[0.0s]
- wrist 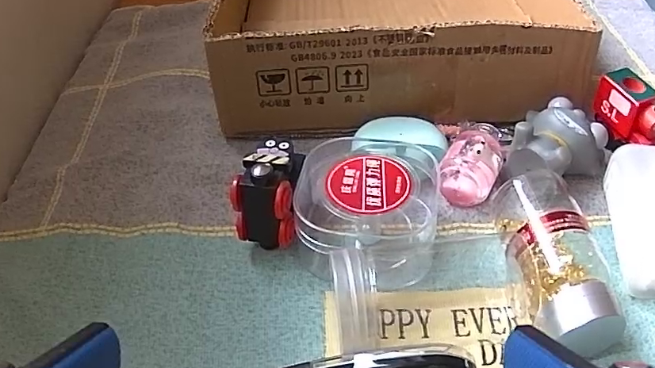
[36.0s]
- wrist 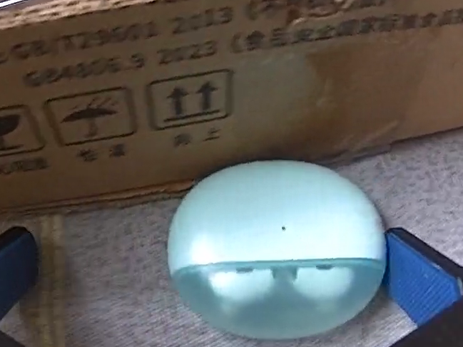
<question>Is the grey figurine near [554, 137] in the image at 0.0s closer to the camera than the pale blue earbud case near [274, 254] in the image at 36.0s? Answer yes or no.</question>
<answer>no</answer>
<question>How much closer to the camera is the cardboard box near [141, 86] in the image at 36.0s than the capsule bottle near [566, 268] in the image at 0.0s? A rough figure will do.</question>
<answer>135mm</answer>
